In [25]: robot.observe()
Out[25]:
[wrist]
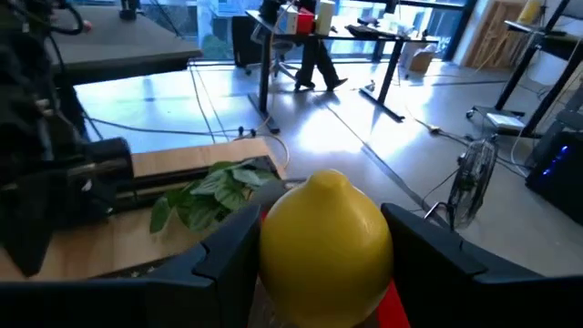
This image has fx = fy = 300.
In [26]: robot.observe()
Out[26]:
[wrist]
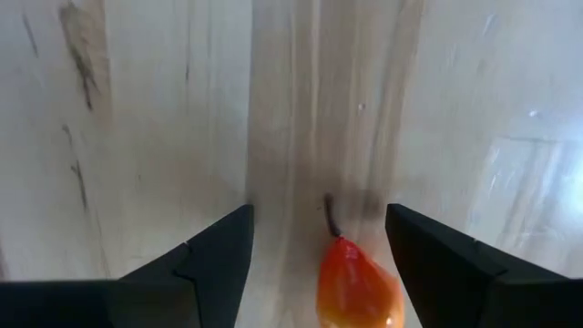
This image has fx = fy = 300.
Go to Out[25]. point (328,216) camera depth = 0.08 metres
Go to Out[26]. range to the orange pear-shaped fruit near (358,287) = 0.10 metres
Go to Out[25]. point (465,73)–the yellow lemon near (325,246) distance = 5.48 metres
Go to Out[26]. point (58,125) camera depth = 0.10 metres
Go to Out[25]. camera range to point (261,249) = 0.09 metres
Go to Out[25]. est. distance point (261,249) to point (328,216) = 0.02 metres
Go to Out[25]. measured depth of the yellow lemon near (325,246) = 0.08 metres
